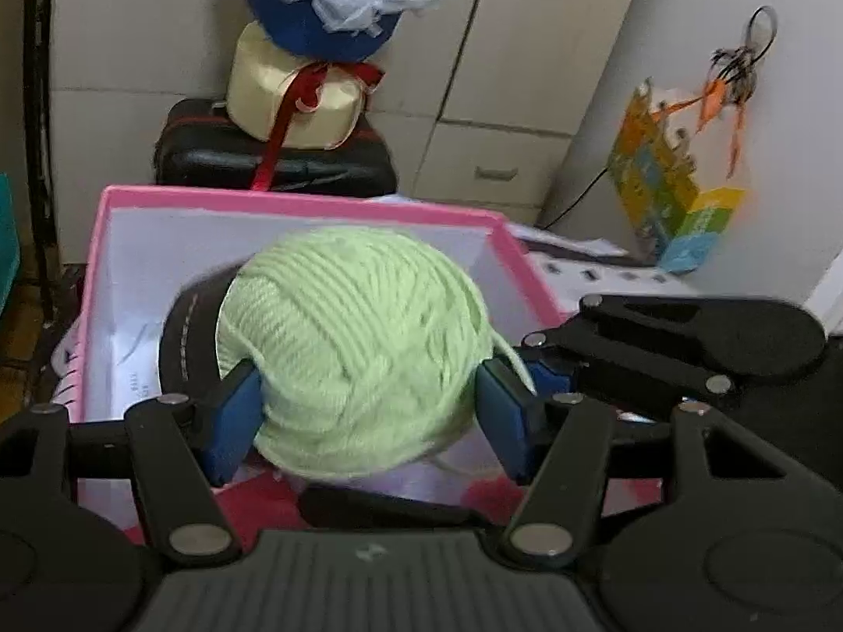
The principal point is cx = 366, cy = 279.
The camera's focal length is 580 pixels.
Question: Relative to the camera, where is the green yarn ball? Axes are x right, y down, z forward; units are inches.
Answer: [0.0, 1.0, 5.5]

